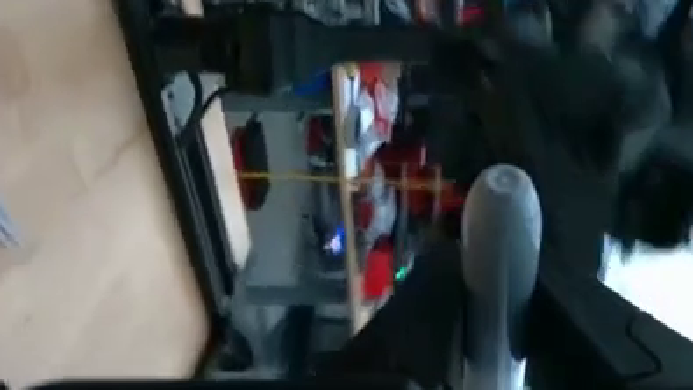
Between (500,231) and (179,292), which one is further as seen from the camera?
(179,292)

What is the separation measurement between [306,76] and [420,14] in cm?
164.3

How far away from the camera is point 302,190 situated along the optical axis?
4827 millimetres

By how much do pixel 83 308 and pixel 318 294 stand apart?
2.774 metres

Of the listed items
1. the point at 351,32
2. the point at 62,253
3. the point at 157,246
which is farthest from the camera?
the point at 157,246

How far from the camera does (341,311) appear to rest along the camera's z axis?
352.6cm

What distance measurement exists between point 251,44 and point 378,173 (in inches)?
86.62

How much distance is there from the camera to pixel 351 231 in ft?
8.644

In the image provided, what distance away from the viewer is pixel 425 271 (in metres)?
0.087

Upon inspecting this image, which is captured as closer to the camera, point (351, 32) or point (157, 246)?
point (351, 32)

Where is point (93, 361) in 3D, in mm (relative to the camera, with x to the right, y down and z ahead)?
(-204, 135, 505)

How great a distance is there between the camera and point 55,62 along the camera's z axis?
1.453ft

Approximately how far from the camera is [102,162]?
0.508m

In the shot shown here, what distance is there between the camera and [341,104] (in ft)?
7.529

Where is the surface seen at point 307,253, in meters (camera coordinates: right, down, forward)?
(-0.301, 0.488, 4.871)

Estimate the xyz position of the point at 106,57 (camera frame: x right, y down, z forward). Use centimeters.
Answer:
(-20.1, -11.8, 50.7)

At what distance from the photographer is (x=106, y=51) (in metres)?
0.507

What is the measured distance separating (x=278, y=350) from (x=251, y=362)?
8.239 feet

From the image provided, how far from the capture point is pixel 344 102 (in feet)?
7.626

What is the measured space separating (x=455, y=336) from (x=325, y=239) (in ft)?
16.430

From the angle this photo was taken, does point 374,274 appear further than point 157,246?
Yes

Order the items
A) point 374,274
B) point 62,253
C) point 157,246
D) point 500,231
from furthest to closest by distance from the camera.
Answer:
1. point 374,274
2. point 157,246
3. point 62,253
4. point 500,231

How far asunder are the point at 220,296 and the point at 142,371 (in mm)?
160
